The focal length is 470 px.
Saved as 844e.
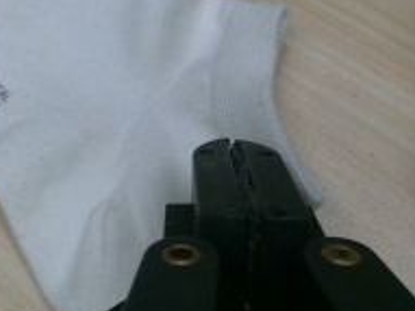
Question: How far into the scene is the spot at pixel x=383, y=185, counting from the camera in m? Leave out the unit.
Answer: 0.117

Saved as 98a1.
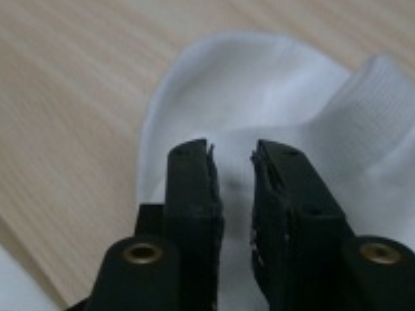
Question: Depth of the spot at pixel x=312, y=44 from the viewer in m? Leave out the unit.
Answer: 0.155

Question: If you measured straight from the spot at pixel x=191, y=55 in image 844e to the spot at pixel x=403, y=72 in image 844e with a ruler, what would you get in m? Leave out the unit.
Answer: 0.059

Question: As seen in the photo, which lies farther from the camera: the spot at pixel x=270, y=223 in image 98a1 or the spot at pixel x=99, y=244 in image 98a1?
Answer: spot at pixel x=99, y=244 in image 98a1

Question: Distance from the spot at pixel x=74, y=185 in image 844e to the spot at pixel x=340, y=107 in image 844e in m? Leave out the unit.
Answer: 0.072

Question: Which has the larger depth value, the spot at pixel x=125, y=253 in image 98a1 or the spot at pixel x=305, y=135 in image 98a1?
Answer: spot at pixel x=305, y=135 in image 98a1

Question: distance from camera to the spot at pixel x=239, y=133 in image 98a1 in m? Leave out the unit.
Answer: 0.107

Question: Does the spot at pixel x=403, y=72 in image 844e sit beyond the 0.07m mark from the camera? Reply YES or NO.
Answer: YES.

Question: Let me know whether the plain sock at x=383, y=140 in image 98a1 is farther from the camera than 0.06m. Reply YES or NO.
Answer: YES.

